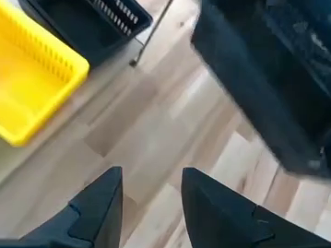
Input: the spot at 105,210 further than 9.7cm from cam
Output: nope
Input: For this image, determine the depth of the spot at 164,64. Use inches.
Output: around 19.4in
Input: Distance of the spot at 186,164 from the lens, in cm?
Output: around 43.6cm
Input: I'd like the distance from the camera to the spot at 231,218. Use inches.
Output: around 2.8in
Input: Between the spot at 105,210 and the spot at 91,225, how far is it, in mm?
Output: around 8mm
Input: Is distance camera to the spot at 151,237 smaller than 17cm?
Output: nope
